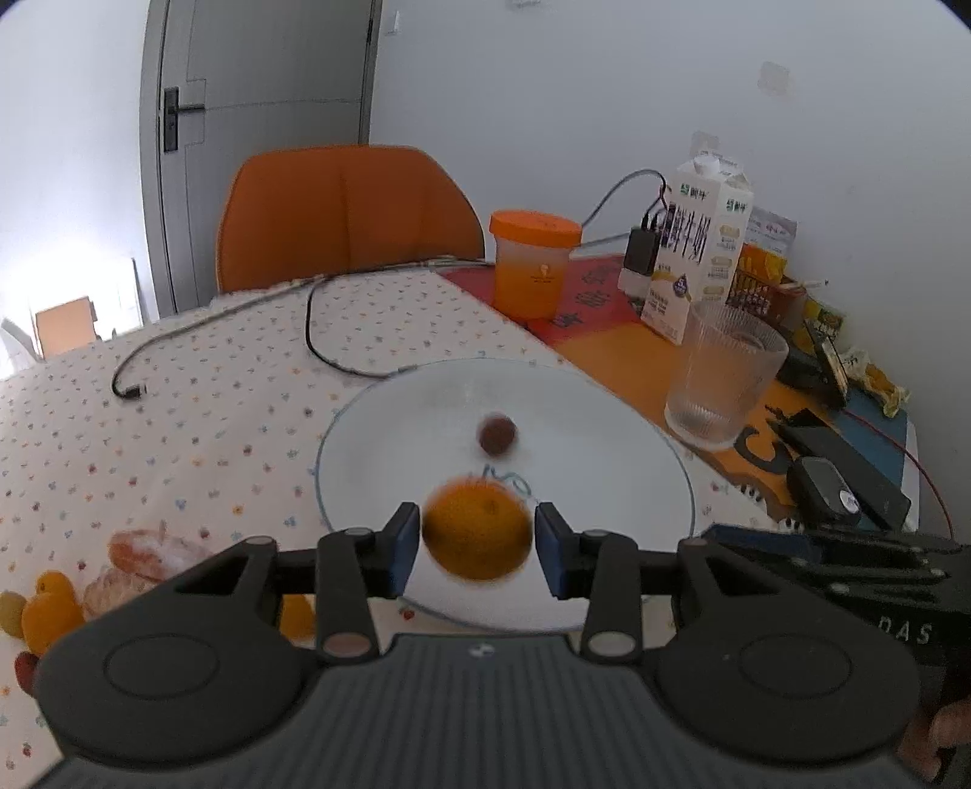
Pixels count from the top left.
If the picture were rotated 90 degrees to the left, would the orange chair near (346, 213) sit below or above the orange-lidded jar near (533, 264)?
below
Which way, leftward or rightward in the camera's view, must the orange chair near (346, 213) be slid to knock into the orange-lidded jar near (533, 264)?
rightward
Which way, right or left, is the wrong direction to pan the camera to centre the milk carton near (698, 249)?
left
